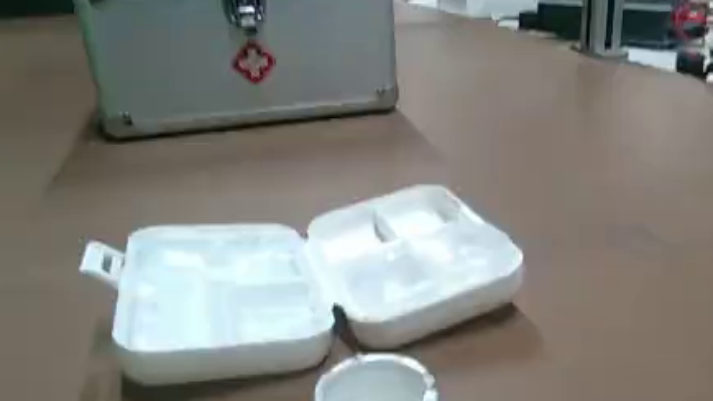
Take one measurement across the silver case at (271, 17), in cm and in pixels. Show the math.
Actual size ≈ 24.1 cm
Endpoints: (84, 36), (392, 6)
Size in pixels = sqrt((392 - 84)^2 + (36 - 6)^2) = 309 px
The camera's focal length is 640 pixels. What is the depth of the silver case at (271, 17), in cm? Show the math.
Depth = focal length * actual size / size in pixels = 640 * 24.1 / 309 = 49.9 cm
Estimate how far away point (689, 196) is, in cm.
38.0
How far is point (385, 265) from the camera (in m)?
0.27
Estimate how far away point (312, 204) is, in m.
0.39
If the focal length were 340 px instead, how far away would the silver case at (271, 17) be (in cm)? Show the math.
Depth = focal length * actual size / size in pixels = 340 * 24.1 / 309 = 26.5 cm
